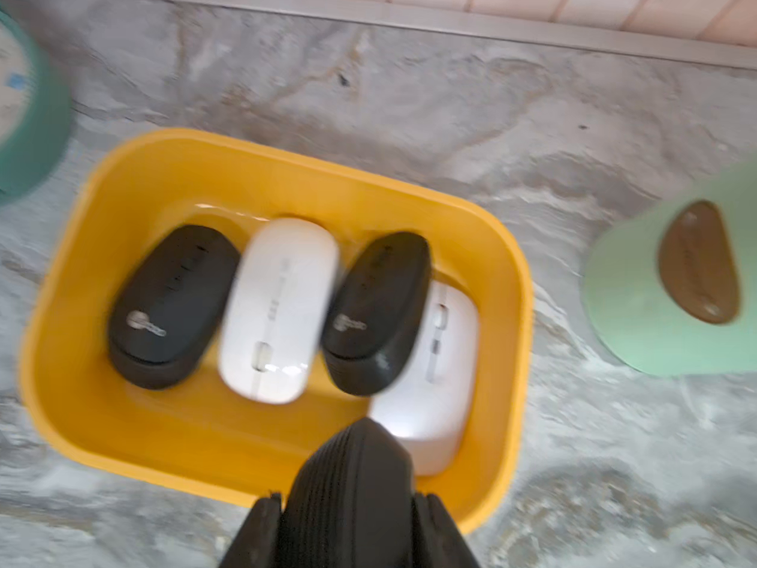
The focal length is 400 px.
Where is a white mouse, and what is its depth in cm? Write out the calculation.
Location: (290, 261)
Edge pixels: (229, 296), (324, 322)
Span in the image = √((324 - 229)² + (322 - 296)²) = 98 px
Real span ≈ 5.6 cm
Depth = focal length × real span / span in the image = 400 × 5.6 / 98 = 22.9 cm
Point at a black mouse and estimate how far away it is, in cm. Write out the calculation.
Location: (174, 296)
Edge pixels: (127, 281), (215, 329)
Span in the image = √((215 - 127)² + (329 - 281)²) = 100 px
Real span ≈ 5.6 cm
Depth = focal length × real span / span in the image = 400 × 5.6 / 100 = 22.4 cm
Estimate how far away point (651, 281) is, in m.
0.213
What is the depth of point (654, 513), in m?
0.253
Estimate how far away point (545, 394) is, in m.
0.264
